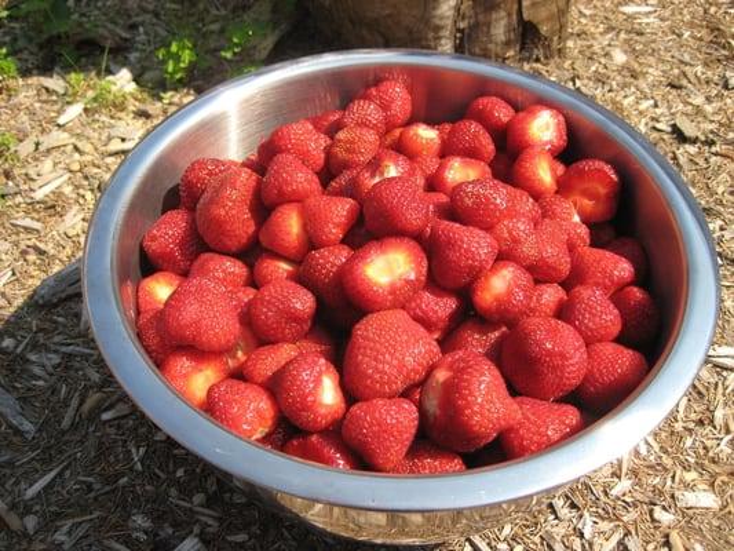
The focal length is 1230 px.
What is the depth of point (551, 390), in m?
0.51
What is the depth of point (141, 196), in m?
0.58
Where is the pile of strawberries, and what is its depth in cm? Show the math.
Position in the image: (398, 287)
Endpoints: (138, 291), (646, 291)
Size in the image = 646 - 138 = 508 px
Real size: about 22.0 cm
Depth = focal length * real size / size in the image = 1230 * 22.0 / 508 = 53.3 cm
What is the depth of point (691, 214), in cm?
55.2
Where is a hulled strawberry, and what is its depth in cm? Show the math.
Position in the image: (387, 356)
Endpoints: (344, 387), (423, 328)
Size in the image = sqrt((423 - 344)^2 + (387 - 328)^2) = 99 px
Real size: about 4.0 cm
Depth = focal length * real size / size in the image = 1230 * 4.0 / 99 = 49.7 cm
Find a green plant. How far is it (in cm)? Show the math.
Position in the image: (176, 61)
Endpoints: (170, 87), (183, 39)
Size in the image = sqrt((183 - 170)^2 + (87 - 39)^2) = 50 px
Real size: about 3.5 cm
Depth = focal length * real size / size in the image = 1230 * 3.5 / 50 = 86.1 cm
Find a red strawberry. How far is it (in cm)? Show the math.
Position in the image: (466, 402)
Endpoints: (460, 350), (471, 451)
Size in the image = sqrt((471 - 460)^2 + (451 - 350)^2) = 102 px
Real size: about 4.0 cm
Depth = focal length * real size / size in the image = 1230 * 4.0 / 102 = 48.2 cm
